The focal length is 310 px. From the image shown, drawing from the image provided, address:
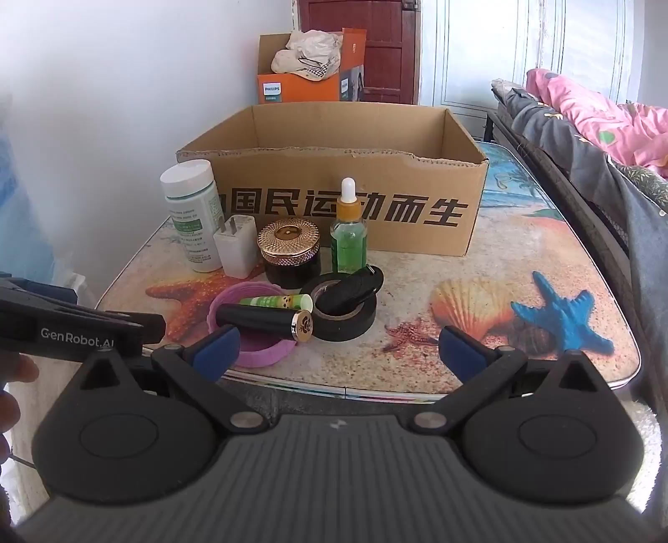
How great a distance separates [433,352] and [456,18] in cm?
216.5

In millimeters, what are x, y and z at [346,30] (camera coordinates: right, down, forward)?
(42, -1010, 1143)

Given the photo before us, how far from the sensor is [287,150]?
26.9 cm

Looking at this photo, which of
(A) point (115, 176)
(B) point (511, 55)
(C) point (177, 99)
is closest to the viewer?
(A) point (115, 176)

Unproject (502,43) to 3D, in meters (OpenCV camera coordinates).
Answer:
(1.094, -1.402, 1.501)

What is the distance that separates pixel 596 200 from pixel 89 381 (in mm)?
618

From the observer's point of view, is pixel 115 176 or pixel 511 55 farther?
pixel 511 55

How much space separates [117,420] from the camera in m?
0.045

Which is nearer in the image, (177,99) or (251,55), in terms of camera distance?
(177,99)

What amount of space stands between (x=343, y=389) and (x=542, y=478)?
0.192 m

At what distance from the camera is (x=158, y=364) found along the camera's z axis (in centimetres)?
7.3

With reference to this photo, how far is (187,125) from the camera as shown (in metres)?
1.068

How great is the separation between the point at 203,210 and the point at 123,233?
82.2cm

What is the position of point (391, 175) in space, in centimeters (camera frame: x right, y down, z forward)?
(4.8, -7.2, 27.2)

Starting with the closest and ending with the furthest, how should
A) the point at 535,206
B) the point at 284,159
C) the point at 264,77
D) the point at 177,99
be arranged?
the point at 284,159 → the point at 535,206 → the point at 177,99 → the point at 264,77

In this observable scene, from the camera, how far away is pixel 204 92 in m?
1.115

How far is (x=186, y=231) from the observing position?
0.913 ft

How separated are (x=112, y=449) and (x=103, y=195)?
3.271ft

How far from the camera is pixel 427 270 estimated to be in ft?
1.008

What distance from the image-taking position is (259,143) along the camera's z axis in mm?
490

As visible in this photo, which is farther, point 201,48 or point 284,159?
point 201,48

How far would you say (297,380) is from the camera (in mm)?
218

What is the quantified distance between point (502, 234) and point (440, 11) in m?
1.977
